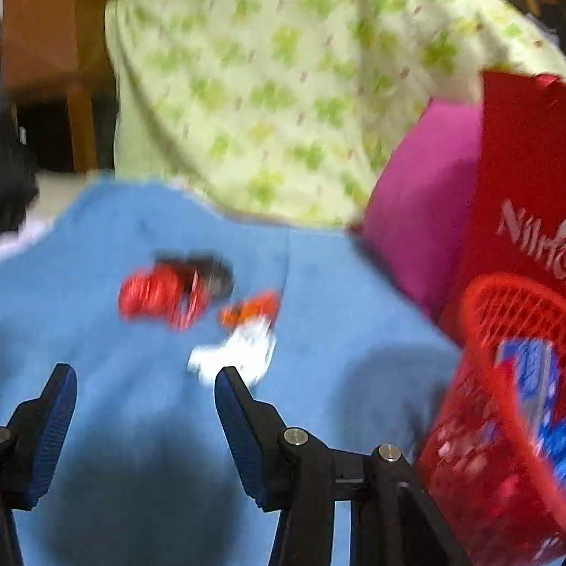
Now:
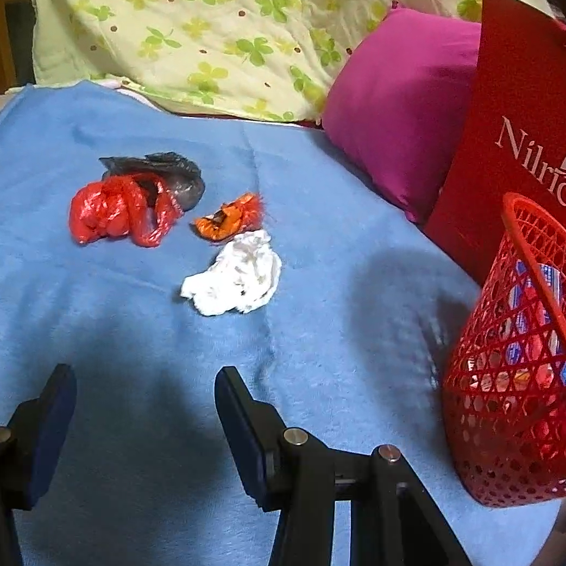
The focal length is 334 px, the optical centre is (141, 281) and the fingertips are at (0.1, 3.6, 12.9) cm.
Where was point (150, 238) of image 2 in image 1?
[180, 320]
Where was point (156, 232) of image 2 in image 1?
[186, 316]
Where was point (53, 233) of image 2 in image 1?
[104, 307]
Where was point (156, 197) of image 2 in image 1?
[191, 287]
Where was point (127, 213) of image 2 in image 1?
[164, 298]
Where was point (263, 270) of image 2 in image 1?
[261, 350]
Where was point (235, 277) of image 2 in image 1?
[236, 353]
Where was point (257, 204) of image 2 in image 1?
[276, 297]
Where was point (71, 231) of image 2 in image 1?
[118, 308]
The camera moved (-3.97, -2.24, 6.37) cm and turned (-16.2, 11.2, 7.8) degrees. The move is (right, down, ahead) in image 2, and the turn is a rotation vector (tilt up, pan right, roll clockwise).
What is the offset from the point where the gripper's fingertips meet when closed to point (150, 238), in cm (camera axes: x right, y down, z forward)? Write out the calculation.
In image 1: (180, 320)
Lens distortion: small
Corrected for the turn = (180, 320) rotated by (16.2, -11.2, -7.8) degrees = (113, 224)
Disparity in x = 113 - 150 = -37 px
Pixels from centre = 113 - 141 = -28 px
Depth = (focal length × move right - pixels from centre × move ahead) / disparity = (334 × (-3.97) - (-28) × 6.37) / (-37) = (-1325.98 - (-178.36)) / (-37) = -1147.62 / (-37) = 31.0 cm
Right of the camera = (x - centre x) × depth / focal length = (150 - 141) × 31.0 / 334 = 0.8 cm
Down from the camera = (y - centre y) × depth / focal length = (238 - 281) × 31.0 / 334 = -4.0 cm
From the fingertips = (right, down, depth) - fingertips = (0.8, -4.0, 31.0) - (0.1, 3.6, 12.9) = (0.7, -7.6, 18.1) cm
Between the fingers? no
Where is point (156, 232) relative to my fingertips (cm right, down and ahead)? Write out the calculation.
In image 1: (186, 316)
Lens distortion: small
Corrected for the turn = (186, 316) rotated by (16.2, -11.2, -7.8) degrees = (118, 219)
Disparity in x = 118 - 156 = -38 px
Pixels from centre = 118 - 141 = -23 px
Depth = (focal length × move right - pixels from centre × move ahead) / disparity = (334 × (-3.97) - (-23) × 6.37) / (-38) = (-1325.98 - (-146.51)) / (-38) = -1179.47 / (-38) = 31.0 cm
Right of the camera = (x - centre x) × depth / focal length = (156 - 141) × 31.0 / 334 = 1.4 cm
Down from the camera = (y - centre y) × depth / focal length = (232 - 281) × 31.0 / 334 = -4.5 cm
From the fingertips = (right, down, depth) - fingertips = (1.4, -4.5, 31.0) - (0.1, 3.6, 12.9) = (1.3, -8.1, 18.1) cm
Between the fingers? no
